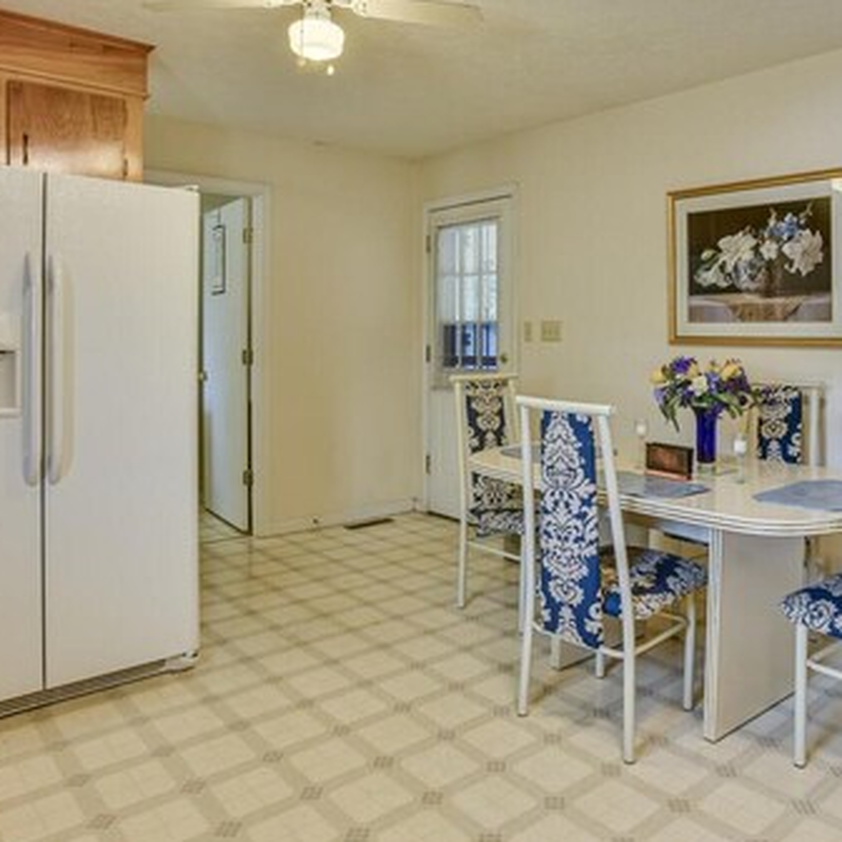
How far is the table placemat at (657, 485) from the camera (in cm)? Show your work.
Edges: (617, 482), (707, 491)
Real size ≈ 28.8 cm
Size in pixels = √((707 - 617)² + (491 - 482)²) = 90 px
Focal length ≈ 800 px
Depth = focal length · real size / size in pixels = 800 · 28.8 / 90 = 256.0 cm
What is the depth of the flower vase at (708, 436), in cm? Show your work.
Edges: (706, 408), (706, 465)
Real size ≈ 20.4 cm
Size in pixels = 465 - 408 = 57 px
Depth = focal length · real size / size in pixels = 800 · 20.4 / 57 = 286.3 cm
